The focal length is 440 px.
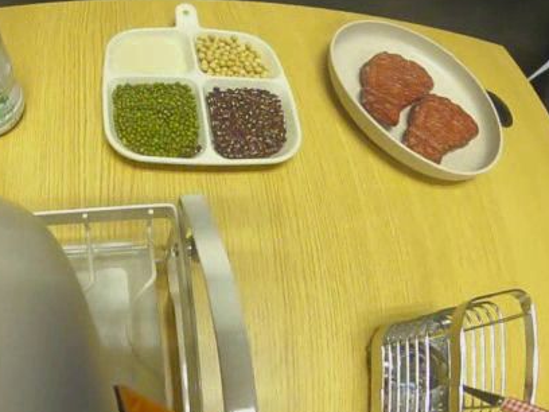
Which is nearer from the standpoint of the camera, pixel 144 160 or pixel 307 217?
pixel 144 160

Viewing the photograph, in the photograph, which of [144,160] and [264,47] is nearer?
[144,160]

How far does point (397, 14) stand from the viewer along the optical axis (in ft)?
1.96

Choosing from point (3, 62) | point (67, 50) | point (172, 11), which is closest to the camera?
point (3, 62)

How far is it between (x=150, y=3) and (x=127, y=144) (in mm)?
220

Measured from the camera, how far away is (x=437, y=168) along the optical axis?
0.36 metres

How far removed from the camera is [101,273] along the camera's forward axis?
26.0 centimetres

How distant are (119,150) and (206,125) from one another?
7.0cm

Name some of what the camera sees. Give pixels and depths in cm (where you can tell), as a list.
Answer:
- small wire basket (455, 369)
- grey-white plate (34, 396): 6.5 cm

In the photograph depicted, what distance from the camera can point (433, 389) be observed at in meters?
0.23

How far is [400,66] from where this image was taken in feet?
1.40

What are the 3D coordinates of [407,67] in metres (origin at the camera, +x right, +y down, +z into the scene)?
(0.152, -0.157, 0.429)

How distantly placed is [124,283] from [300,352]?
0.13m

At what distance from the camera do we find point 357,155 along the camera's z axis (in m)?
0.37

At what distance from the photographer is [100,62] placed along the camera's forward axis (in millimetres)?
350

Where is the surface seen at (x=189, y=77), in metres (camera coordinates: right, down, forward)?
(-0.063, -0.120, 0.344)

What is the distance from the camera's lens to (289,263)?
31.1cm

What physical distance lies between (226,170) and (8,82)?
17.7 centimetres
